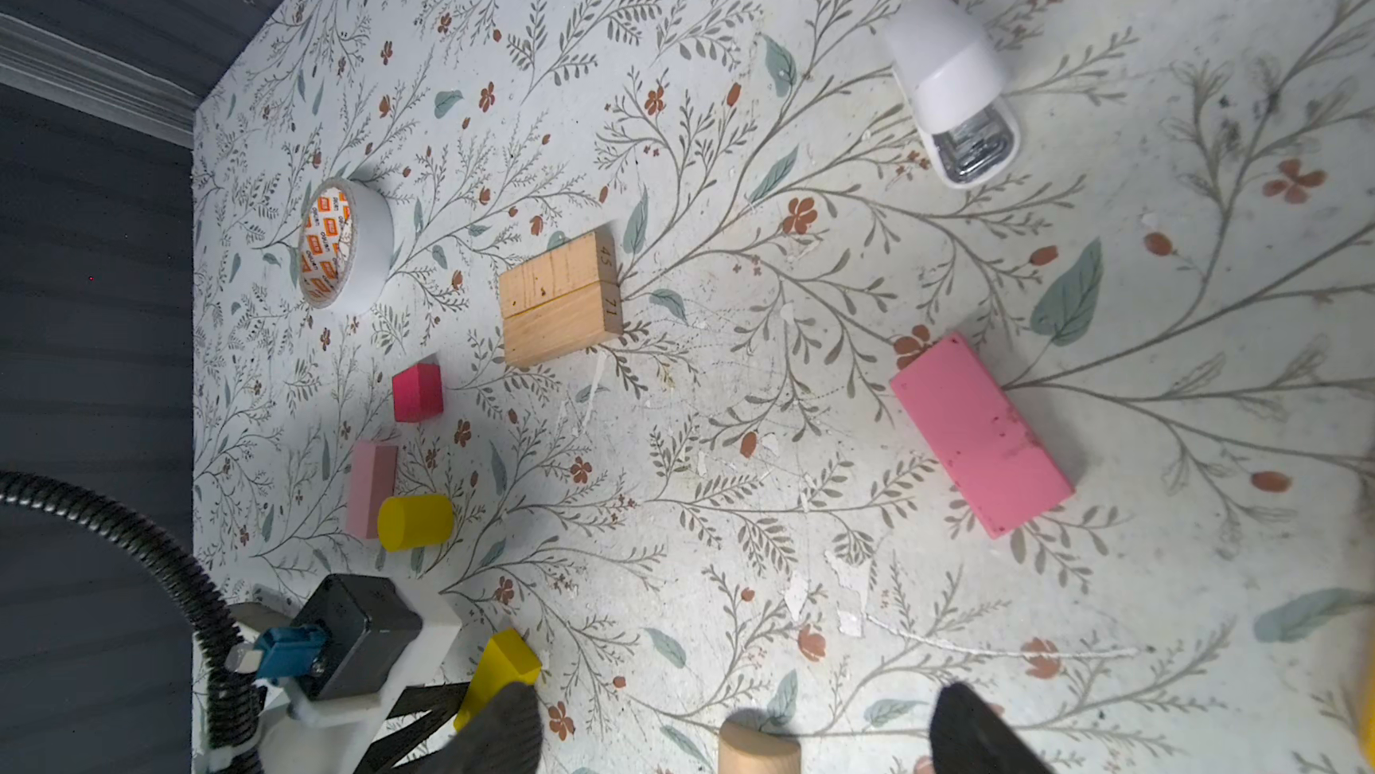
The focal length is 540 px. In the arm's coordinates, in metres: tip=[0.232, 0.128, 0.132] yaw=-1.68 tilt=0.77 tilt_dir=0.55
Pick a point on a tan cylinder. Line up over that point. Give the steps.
Tan cylinder: pixel (760, 768)
Spot straight below the gripper: (900, 582)
Gap right in the picture ≈ -0.053 m
Gap up in the picture ≈ -0.068 m
Picture right, in the arm's axes = (cos(yaw), sin(yaw)) = (cos(-1.68), sin(-1.68)) = (-0.109, -0.994)
Picture up, in the arm's axes = (-sin(yaw), cos(yaw)) = (0.994, -0.109)
Move = gap right * picture right + gap up * picture up = -0.053 * (-0.109, -0.994) + (-0.068) * (0.994, -0.109) = (-0.062, 0.060) m
Goal = tip + move = (0.232, 0.128) + (-0.062, 0.060) = (0.170, 0.188) m
Distance to move = sqrt((-0.062)^2 + 0.060^2) = 0.086 m
Lined up to begin with (within 0.02 m)? 0.086 >= 0.02, so no
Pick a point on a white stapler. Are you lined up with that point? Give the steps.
White stapler: pixel (953, 106)
Spot straight below the gripper: (900, 582)
Gap right in the picture ≈ 0.033 m
Gap up in the picture ≈ 0.139 m
Picture right, in the arm's axes = (cos(yaw), sin(yaw)) = (cos(-1.68), sin(-1.68)) = (-0.109, -0.994)
Picture up, in the arm's axes = (-sin(yaw), cos(yaw)) = (0.994, -0.109)
Move = gap right * picture right + gap up * picture up = 0.033 * (-0.109, -0.994) + 0.139 * (0.994, -0.109) = (0.135, -0.048) m
Goal = tip + move = (0.232, 0.128) + (0.135, -0.048) = (0.367, 0.080) m
Distance to move = sqrt(0.135^2 + (-0.048)^2) = 0.143 m
Lined up (within 0.02 m)? 0.143 >= 0.02, so no
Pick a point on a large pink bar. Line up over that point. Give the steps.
Large pink bar: pixel (978, 435)
Spot straight below the gripper: (900, 582)
Gap right in the picture ≈ 0.032 m
Gap up in the picture ≈ 0.049 m
Picture right, in the arm's axes = (cos(yaw), sin(yaw)) = (cos(-1.68), sin(-1.68)) = (-0.109, -0.994)
Picture up, in the arm's axes = (-sin(yaw), cos(yaw)) = (0.994, -0.109)
Move = gap right * picture right + gap up * picture up = 0.032 * (-0.109, -0.994) + 0.049 * (0.994, -0.109) = (0.045, -0.037) m
Goal = tip + move = (0.232, 0.128) + (0.045, -0.037) = (0.277, 0.091) m
Distance to move = sqrt(0.045^2 + (-0.037)^2) = 0.058 m
Lined up to begin with (within 0.02 m)? 0.058 >= 0.02, so no
